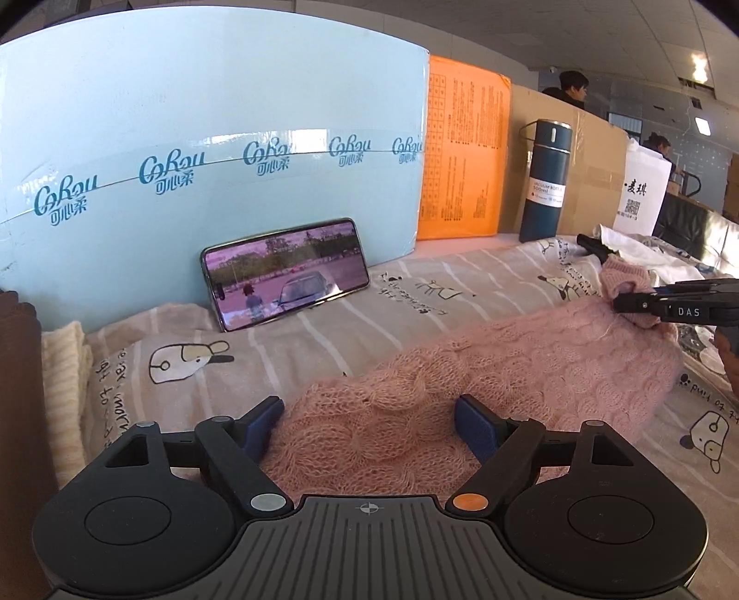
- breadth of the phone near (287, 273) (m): 0.075
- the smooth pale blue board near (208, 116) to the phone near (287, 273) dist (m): 0.156
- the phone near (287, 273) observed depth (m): 0.304
